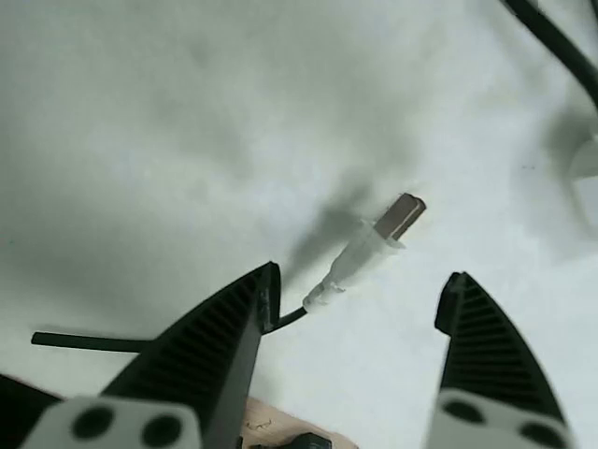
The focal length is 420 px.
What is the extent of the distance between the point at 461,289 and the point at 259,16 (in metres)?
0.098

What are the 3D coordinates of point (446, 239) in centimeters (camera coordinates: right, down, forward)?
(5.8, 0.7, 16.3)

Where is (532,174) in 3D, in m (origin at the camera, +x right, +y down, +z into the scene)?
(0.083, -0.016, 0.149)

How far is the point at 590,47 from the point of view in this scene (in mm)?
126

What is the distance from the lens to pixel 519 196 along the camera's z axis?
0.154 metres

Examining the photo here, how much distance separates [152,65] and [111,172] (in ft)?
0.136

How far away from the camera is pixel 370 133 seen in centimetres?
14.3

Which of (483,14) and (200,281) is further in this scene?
(200,281)

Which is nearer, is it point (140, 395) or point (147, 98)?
point (140, 395)

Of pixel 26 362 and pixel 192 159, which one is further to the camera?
pixel 26 362

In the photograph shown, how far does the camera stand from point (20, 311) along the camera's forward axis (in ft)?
0.601

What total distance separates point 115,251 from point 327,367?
108 mm

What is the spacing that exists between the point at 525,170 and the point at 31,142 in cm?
17.1

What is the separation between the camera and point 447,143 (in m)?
0.145

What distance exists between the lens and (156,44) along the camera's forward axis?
0.435 ft

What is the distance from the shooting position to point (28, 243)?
0.546 feet

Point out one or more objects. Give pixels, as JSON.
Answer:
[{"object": "plug", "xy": [374, 245]}]

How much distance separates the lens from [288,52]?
133 millimetres
